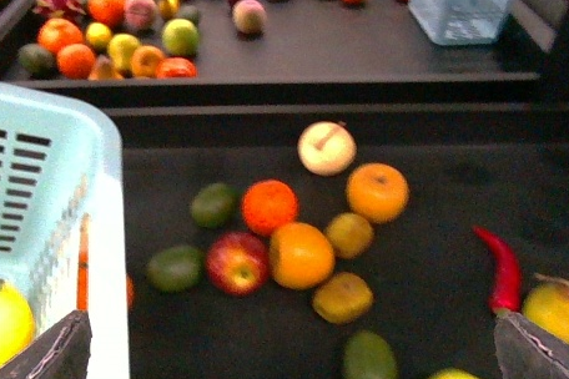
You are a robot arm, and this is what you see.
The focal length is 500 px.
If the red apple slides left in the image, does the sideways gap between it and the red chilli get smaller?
no

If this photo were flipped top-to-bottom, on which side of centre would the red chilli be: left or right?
right

